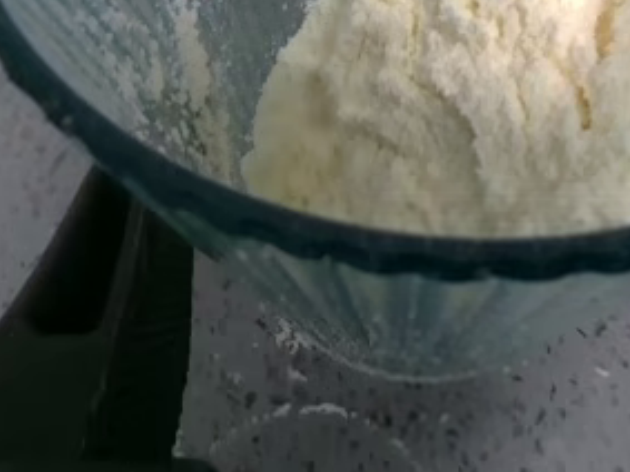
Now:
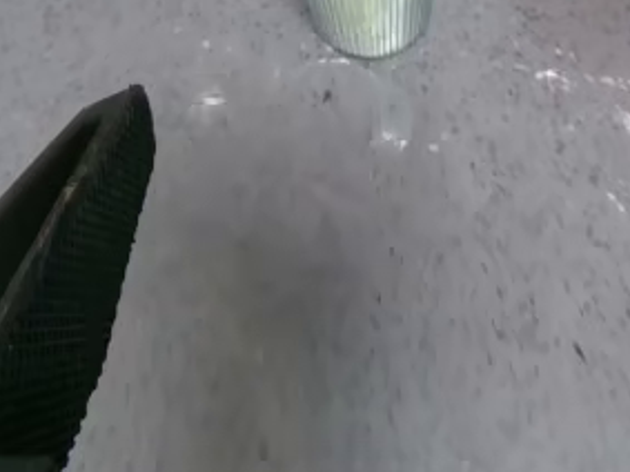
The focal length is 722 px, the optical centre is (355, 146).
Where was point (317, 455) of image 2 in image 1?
out of view
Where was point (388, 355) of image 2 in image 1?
out of view
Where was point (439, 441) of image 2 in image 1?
out of view
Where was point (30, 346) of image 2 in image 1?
on the gripper
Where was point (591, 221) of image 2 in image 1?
out of view
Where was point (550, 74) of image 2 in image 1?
out of view
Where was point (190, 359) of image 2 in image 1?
out of view
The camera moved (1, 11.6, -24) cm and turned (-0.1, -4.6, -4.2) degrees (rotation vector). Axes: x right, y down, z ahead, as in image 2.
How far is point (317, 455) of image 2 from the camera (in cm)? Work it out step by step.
Match in image 1: out of view, so can't triangulate
Depth ≈ 33.4 cm
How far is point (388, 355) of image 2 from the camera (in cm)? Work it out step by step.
Match in image 1: out of view, so can't triangulate
Depth ≈ 35.1 cm
